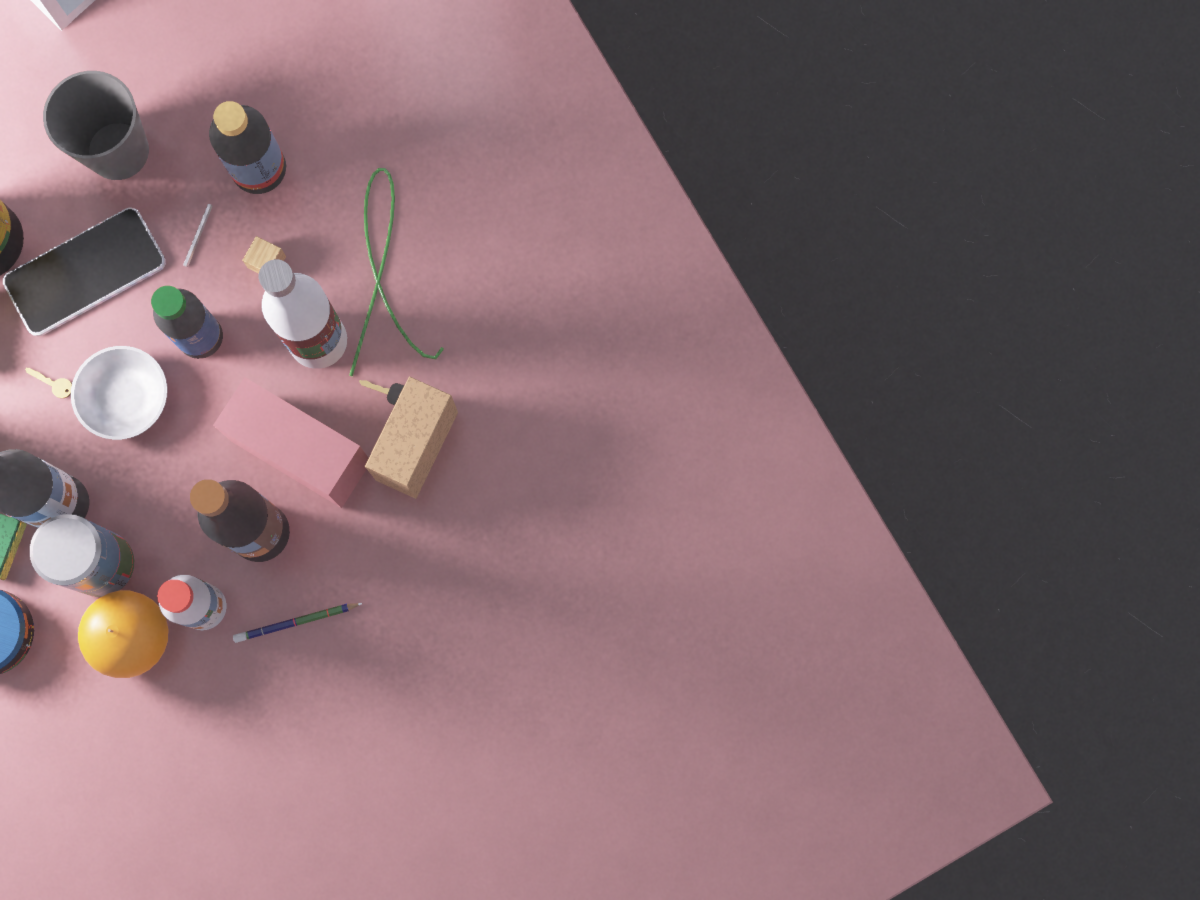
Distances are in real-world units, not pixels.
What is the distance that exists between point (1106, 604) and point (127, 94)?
1.50 metres

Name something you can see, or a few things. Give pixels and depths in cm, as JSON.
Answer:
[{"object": "bottle", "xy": [240, 519], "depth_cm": 150.6}]

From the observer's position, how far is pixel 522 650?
165.2cm

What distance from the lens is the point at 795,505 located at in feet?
5.51

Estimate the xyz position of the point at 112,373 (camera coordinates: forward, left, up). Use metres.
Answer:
(1.696, 0.493, 0.077)

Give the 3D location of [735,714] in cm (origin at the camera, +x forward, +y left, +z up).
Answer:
(164.1, -13.3, -25.9)

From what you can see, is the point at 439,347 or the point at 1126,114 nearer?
the point at 439,347

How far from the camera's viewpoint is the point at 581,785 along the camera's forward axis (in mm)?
1629

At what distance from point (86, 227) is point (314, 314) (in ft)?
1.09

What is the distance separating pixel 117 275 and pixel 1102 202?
4.815 feet

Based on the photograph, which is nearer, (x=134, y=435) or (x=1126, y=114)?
(x=134, y=435)

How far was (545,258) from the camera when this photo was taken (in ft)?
5.66

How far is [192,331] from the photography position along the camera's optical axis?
1.62m

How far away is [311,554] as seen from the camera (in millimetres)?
1669

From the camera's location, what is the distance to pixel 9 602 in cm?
162.4

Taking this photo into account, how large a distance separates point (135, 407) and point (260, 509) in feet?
0.80

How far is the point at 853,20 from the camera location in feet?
8.30
